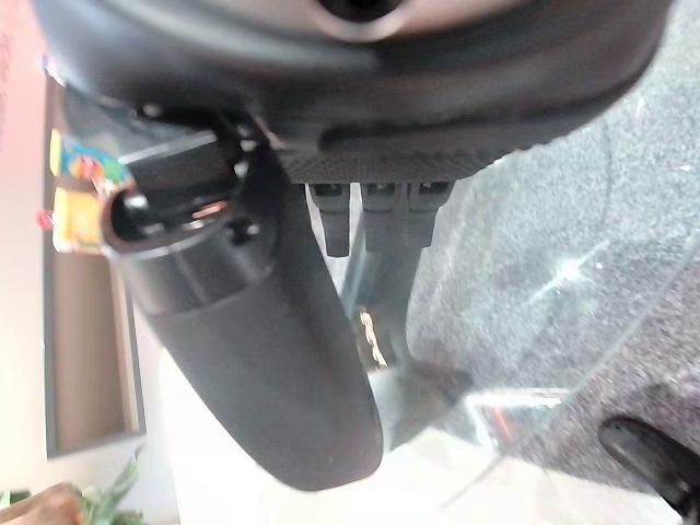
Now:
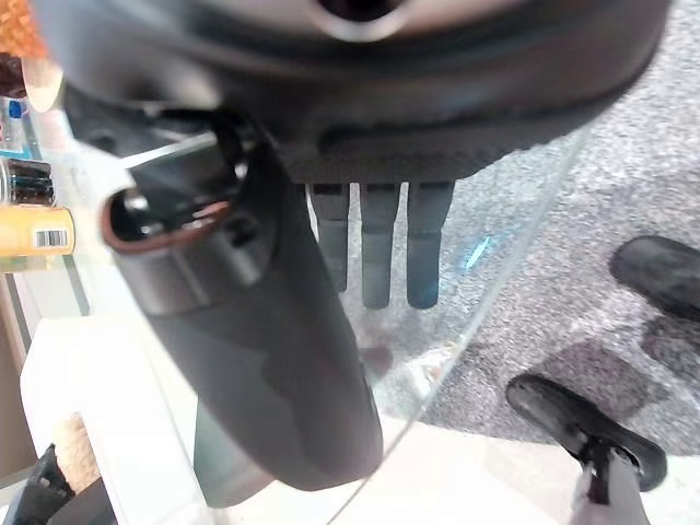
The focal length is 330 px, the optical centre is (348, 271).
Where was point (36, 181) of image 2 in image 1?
hidden
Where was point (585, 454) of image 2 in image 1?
[685, 504]
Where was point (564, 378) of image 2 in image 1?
[667, 425]
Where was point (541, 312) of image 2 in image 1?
[647, 353]
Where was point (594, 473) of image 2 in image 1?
[693, 522]
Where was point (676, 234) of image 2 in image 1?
out of view
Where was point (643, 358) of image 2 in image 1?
out of view
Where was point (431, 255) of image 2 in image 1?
moved
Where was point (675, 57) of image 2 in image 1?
out of view
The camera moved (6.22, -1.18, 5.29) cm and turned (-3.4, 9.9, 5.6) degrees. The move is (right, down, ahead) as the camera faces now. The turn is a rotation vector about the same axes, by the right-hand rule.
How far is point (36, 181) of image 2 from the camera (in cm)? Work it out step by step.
In image 1: hidden, so can't triangulate
Depth by eye ~ 48.7 cm
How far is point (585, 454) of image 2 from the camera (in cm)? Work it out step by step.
In image 1: (685, 504)
Lens distortion: too large to triangulate
Depth by eye ~ 44.8 cm
